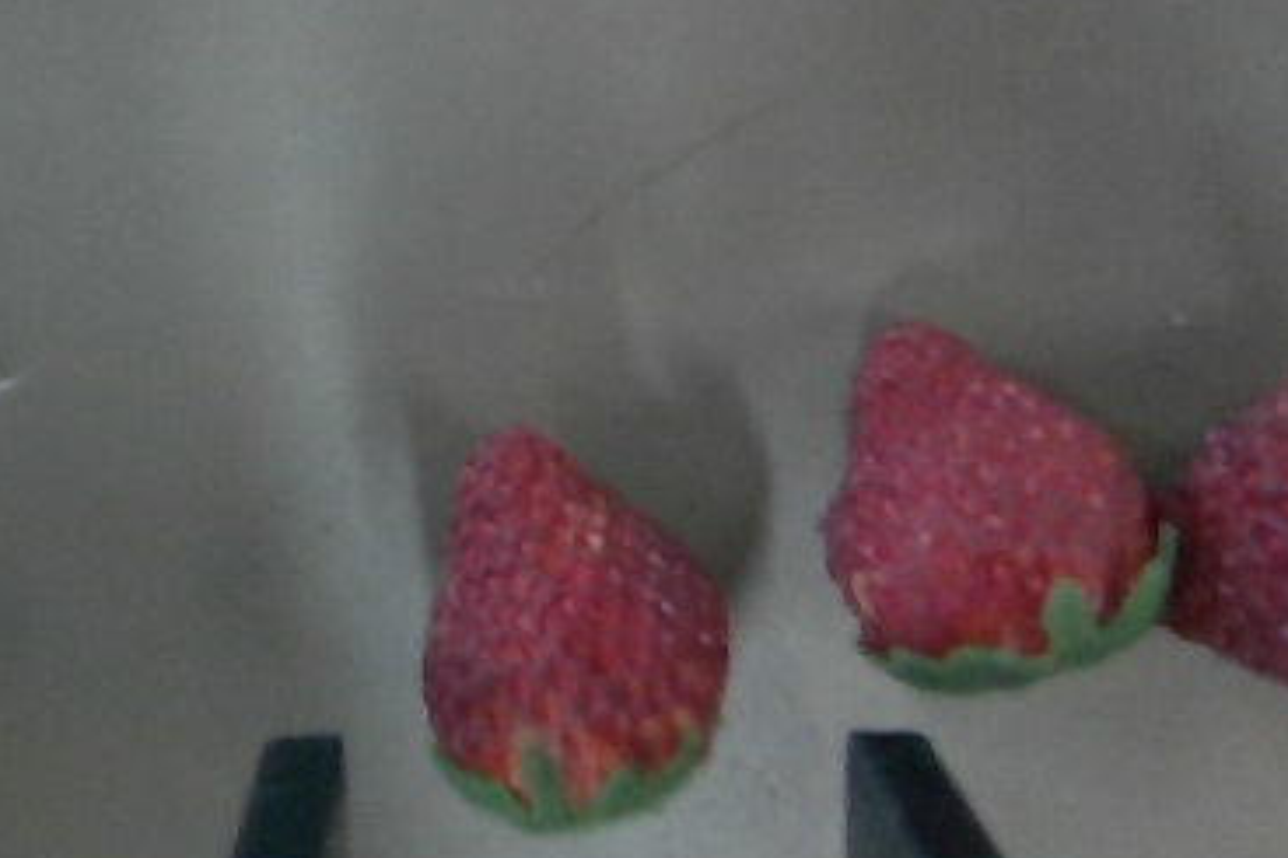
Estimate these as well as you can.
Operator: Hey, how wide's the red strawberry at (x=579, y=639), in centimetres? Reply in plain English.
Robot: The true width of the red strawberry at (x=579, y=639) is 2.8 centimetres.
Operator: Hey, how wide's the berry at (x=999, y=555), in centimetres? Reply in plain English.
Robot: The true width of the berry at (x=999, y=555) is 3.1 centimetres.
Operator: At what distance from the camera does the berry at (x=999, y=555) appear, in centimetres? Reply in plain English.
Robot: The distance from the camera to the berry at (x=999, y=555) is 14.6 centimetres.
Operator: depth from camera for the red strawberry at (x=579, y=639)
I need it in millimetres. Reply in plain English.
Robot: The red strawberry at (x=579, y=639) lies at roughly 146 millimetres from the camera.
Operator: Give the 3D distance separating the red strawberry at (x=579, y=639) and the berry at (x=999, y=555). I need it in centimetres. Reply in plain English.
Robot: The distance from the red strawberry at (x=579, y=639) to the berry at (x=999, y=555) is 3.8 centimetres.
